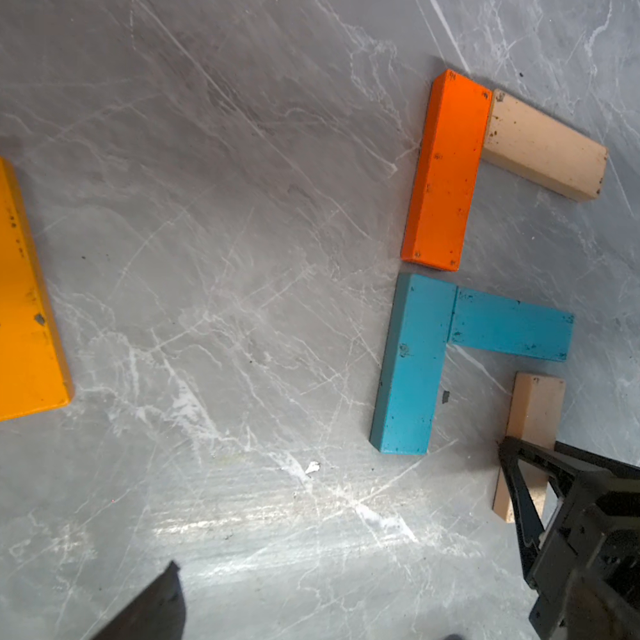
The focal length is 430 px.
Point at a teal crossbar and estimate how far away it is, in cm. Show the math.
Pixel: (509, 330)
Edges: (506, 353), (517, 301)
Apparent size = sqrt((517 - 506)^2 + (353 - 301)^2) = 53 px
Real size ≈ 2.9 cm
Distance from the camera = focal length * real size / apparent size = 430 * 2.9 / 53 = 23.5 cm
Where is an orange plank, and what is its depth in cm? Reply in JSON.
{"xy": [445, 169], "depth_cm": 21.9}
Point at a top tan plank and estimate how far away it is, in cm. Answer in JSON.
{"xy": [543, 150], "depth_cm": 24.1}
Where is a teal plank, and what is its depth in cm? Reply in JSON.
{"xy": [409, 366], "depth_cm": 22.6}
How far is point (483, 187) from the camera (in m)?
0.25
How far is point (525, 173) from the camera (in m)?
0.25
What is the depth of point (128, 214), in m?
0.18
